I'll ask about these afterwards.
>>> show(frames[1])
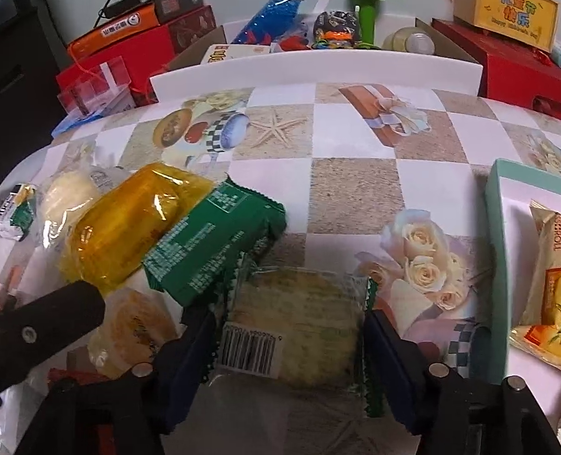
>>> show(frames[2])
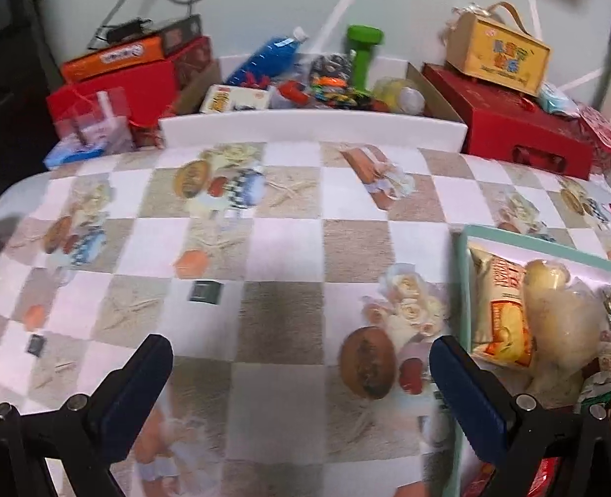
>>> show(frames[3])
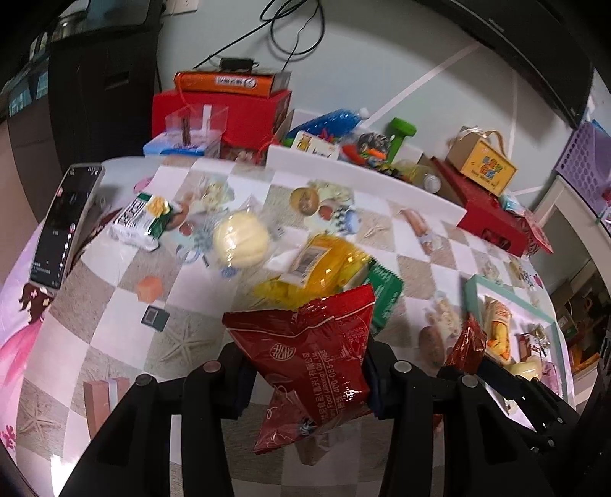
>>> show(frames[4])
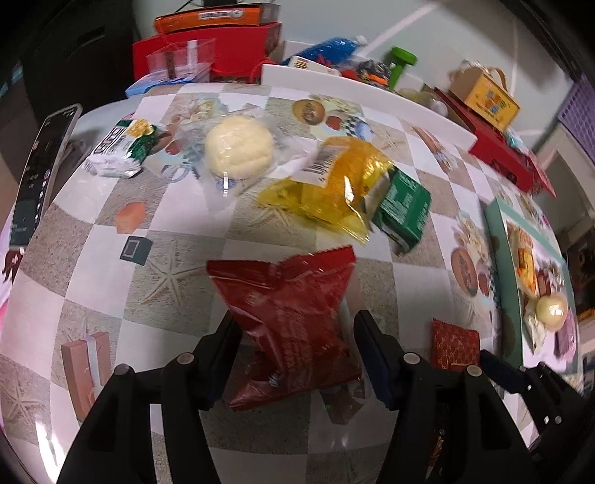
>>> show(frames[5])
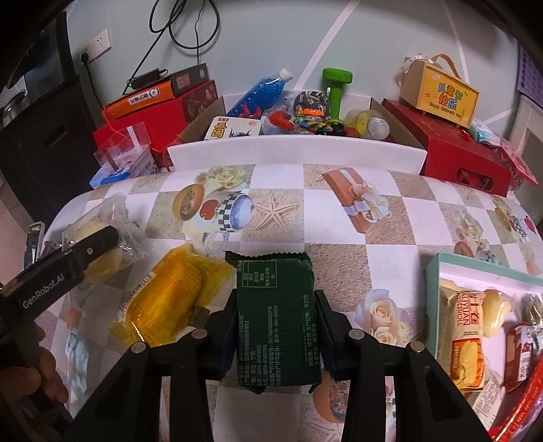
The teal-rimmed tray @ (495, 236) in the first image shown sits 0.123 meters from the camera.
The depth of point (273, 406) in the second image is 0.174 meters.
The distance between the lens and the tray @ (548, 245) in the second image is 0.223 meters.
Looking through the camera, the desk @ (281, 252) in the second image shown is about 0.253 meters away.
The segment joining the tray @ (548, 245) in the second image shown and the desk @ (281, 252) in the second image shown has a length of 0.255 meters.
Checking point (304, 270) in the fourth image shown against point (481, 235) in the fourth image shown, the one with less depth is point (304, 270) in the fourth image shown.
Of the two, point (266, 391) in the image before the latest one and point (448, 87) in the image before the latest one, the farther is point (448, 87) in the image before the latest one.
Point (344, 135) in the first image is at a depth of 0.210 meters.
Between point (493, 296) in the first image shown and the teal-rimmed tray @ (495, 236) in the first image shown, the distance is 0.033 meters.
